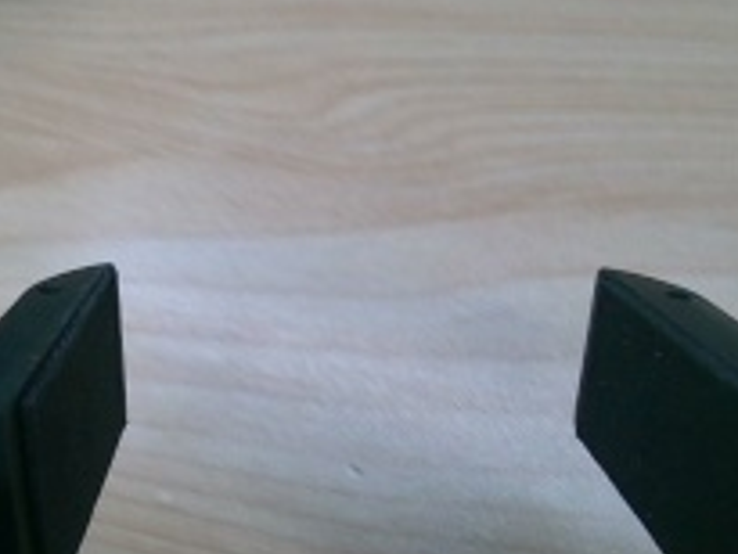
Prompt: Would the point at (x=491, y=426) be farther from the viewpoint than the point at (x=55, y=239)?
Response: No.

Prompt: If I'm looking through this camera, how far away is the point at (x=307, y=426)? Roughly is fine. Don't use digits.
Response: Fourteen centimetres.

Prompt: Farther one, the point at (x=397, y=278) or the point at (x=131, y=509)?
Response: The point at (x=397, y=278).

Prompt: Please compare the point at (x=721, y=473) and the point at (x=293, y=206) and say which is nearer to the camera.
Response: The point at (x=721, y=473).

Prompt: Measure the point at (x=307, y=426) to the point at (x=397, y=278), straight line. Roughly is fine. Don't use digits.
Response: Three centimetres.

Prompt: dist the point at (x=721, y=473) to the point at (x=293, y=206)? Roughly is fine. Don't use digits.
Response: Ten centimetres.

Prompt: Estimate how far the point at (x=491, y=426) lies from the point at (x=131, y=509) in the physical scene. Roughly is fine. Don't use digits.
Response: Six centimetres.

